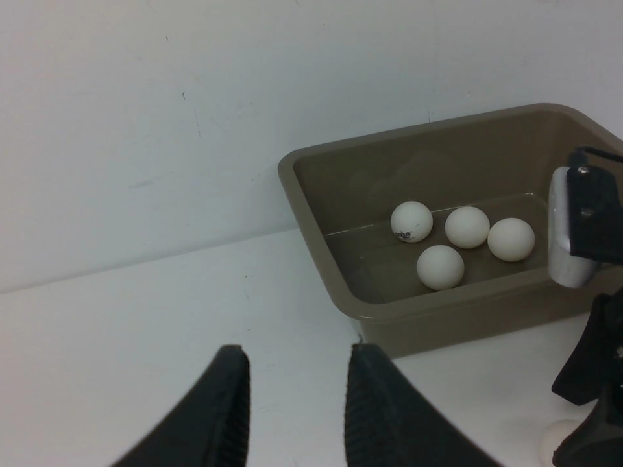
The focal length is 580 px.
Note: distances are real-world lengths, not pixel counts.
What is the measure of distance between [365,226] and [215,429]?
1.707 ft

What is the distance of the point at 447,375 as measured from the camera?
460 mm

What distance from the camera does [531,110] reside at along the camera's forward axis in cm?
58.5

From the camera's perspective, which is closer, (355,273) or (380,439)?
(380,439)

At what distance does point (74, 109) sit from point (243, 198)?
0.174 m

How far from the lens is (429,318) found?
41.9 centimetres

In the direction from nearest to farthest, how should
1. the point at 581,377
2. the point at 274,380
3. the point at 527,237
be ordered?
the point at 581,377, the point at 274,380, the point at 527,237

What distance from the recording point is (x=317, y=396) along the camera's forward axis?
0.447 metres

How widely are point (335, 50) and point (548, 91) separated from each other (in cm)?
24.0

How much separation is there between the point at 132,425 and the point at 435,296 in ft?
0.794

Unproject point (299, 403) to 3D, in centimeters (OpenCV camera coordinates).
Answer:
(-0.9, 12.9, 44.2)

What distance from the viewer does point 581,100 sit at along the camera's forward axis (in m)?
0.628

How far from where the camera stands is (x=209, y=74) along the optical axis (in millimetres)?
482

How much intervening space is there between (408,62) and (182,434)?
1.636 feet

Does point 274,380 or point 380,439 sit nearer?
point 380,439

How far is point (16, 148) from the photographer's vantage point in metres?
0.471

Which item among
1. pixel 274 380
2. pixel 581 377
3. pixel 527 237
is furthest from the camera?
pixel 527 237

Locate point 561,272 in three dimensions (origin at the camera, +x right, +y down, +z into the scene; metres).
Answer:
(0.122, 0.019, 0.292)

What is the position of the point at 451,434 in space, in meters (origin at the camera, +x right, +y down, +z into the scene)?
(0.019, 0.028, 0.082)

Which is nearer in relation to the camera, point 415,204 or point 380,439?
point 380,439

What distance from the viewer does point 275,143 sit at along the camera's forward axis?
1.776 feet

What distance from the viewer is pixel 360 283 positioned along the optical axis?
53.8 centimetres

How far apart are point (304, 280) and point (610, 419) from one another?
29.5 cm
